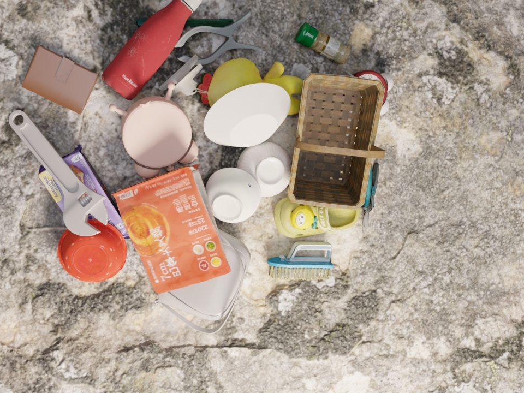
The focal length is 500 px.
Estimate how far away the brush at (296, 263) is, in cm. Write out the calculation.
Edges: (267, 260), (331, 260)
Real span across the line of sight ≈ 13.4 cm
Span in pixels = 331 − 267 = 64 px
Distance from the camera = focal length × real span / span in pixels = 500 × 13.4 / 64 = 104.7 cm
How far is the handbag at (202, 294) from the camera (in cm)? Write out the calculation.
Edges: (246, 246), (178, 318)
Real span across the line of sight ≈ 20.0 cm
Span in pixels = √((246 − 178)² + (318 − 246)²) = 99 px
Distance from the camera = focal length × real span / span in pixels = 500 × 20.0 / 99 = 101.0 cm
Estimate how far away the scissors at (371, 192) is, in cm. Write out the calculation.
Edges: (379, 163), (362, 231)
Real span across the line of sight ≈ 14.9 cm
Span in pixels = √((379 − 362)² + (231 − 163)²) = 70 px
Distance from the camera = focal length × real span / span in pixels = 500 × 14.9 / 70 = 106.4 cm
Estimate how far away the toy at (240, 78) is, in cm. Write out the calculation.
Edges: (203, 78), (301, 90)
Real span across the line of sight ≈ 19.1 cm
Span in pixels = √((301 − 203)² + (90 − 78)²) = 99 px
Distance from the camera = focal length × real span / span in pixels = 500 × 19.1 / 99 = 96.5 cm
